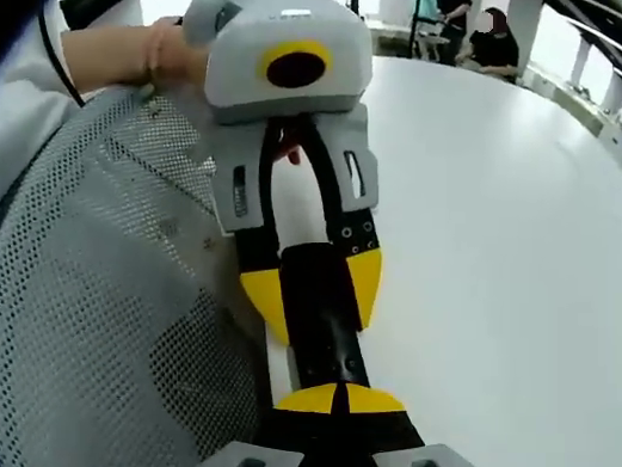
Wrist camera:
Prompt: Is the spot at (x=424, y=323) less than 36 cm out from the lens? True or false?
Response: true

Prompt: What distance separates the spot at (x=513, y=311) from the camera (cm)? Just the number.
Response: 14.0

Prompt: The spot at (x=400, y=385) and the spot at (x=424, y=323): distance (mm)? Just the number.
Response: 45

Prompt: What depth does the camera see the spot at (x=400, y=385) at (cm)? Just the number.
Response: 12.3

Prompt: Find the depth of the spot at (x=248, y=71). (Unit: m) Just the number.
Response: 0.076

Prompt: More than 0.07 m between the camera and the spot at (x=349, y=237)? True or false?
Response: true

